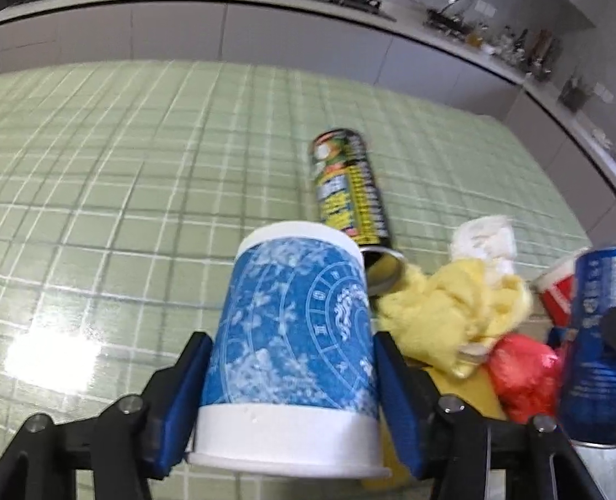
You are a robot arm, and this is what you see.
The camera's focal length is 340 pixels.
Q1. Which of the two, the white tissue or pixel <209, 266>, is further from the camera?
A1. the white tissue

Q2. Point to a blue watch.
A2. I can't answer that: there isn't a blue watch in the photo.

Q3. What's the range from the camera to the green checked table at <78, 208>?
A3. approximately 215 mm

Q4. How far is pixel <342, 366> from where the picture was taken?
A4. approximately 90 mm

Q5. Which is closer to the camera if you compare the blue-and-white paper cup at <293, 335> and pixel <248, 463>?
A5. pixel <248, 463>

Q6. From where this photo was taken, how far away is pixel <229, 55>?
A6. approximately 1341 mm

